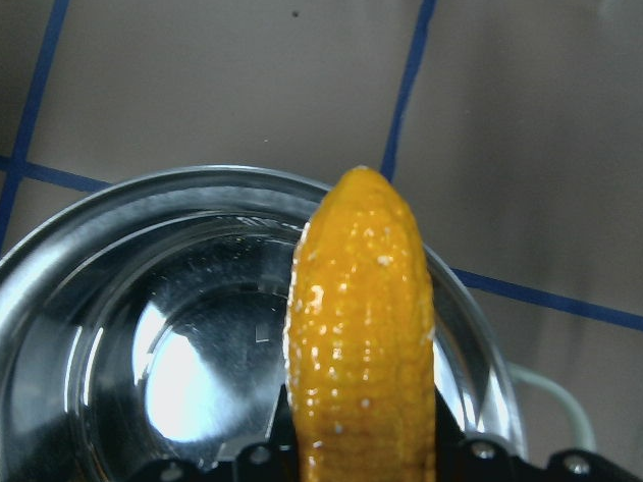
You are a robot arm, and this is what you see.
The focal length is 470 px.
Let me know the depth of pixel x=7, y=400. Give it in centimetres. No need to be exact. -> 18 centimetres
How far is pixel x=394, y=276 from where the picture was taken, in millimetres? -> 121 millimetres
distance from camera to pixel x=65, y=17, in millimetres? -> 296 millimetres
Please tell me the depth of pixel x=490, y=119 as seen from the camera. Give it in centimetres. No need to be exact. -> 30 centimetres
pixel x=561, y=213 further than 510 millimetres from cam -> no
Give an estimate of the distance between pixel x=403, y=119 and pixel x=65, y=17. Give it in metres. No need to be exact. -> 0.22 metres
